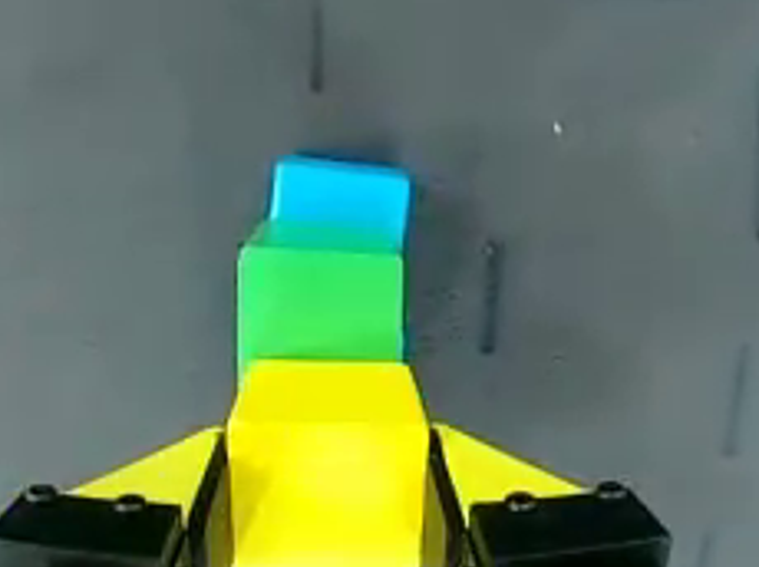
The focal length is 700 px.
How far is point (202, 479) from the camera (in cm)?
8.6
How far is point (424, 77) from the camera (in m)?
0.178
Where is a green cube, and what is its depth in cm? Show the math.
Location: (318, 291)
Edge pixels: (240, 295), (401, 290)
Size in the image = sqrt((401 - 240)^2 + (295 - 290)^2) = 161 px
Actual size: about 2.9 cm
Distance = focal length * actual size / size in the image = 700 * 2.9 / 161 = 12.6 cm
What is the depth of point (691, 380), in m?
0.185
